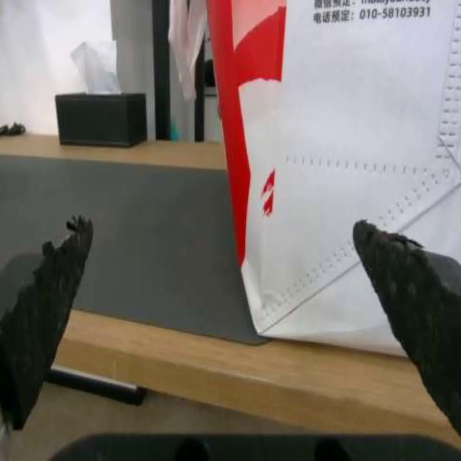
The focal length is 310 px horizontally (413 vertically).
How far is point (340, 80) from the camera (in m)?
0.191
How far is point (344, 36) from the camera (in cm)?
18.5
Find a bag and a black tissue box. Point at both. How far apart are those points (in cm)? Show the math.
Bag: pixel (362, 106), depth ≈ 19.1 cm
Black tissue box: pixel (91, 119), depth ≈ 79.0 cm
Offset in the image plane ≈ 40.1 cm
Depth offset = 79.0 − 19.1 = 59.9 cm
Total distance = √(offset in the image plane² + depth offset²) = √(40.1² + 59.9²) = 72.1 cm
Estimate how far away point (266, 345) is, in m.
0.254
